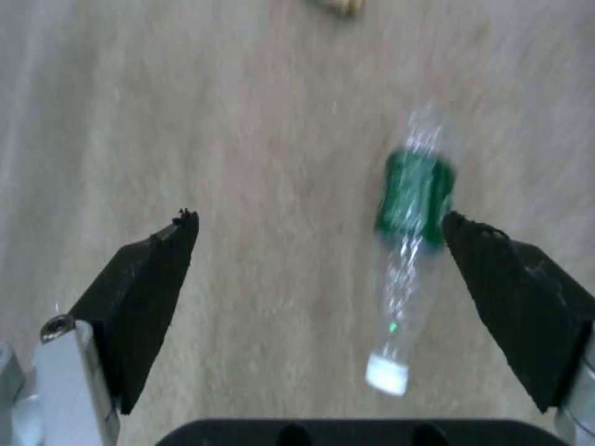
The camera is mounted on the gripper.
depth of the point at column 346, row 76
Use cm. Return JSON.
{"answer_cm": 33.4}
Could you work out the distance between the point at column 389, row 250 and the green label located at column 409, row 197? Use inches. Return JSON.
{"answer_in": 1.4}
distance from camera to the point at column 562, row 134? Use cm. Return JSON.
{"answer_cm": 28.2}
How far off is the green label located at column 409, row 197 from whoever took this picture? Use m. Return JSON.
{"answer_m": 0.238}
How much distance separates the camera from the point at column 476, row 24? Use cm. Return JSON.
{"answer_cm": 31.5}
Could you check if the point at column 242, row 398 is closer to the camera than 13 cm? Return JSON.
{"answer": false}
